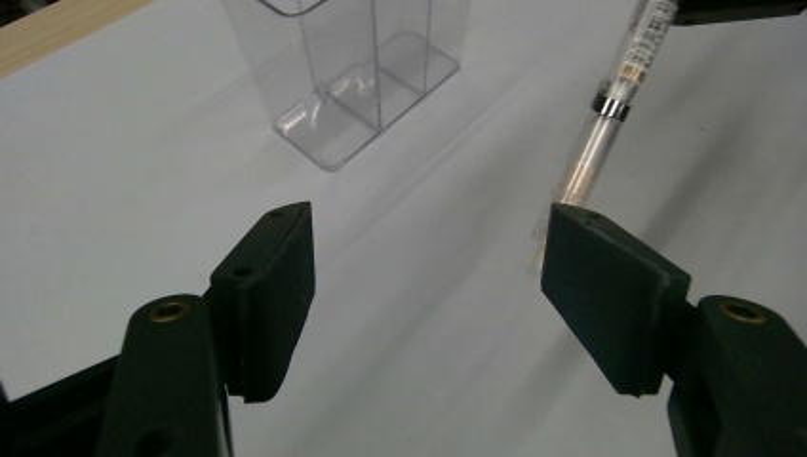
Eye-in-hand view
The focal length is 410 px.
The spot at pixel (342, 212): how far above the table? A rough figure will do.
Its height is 0.00m.

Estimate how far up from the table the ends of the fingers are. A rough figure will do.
The drop is 0.10m.

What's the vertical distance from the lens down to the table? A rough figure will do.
It's 0.20m up.

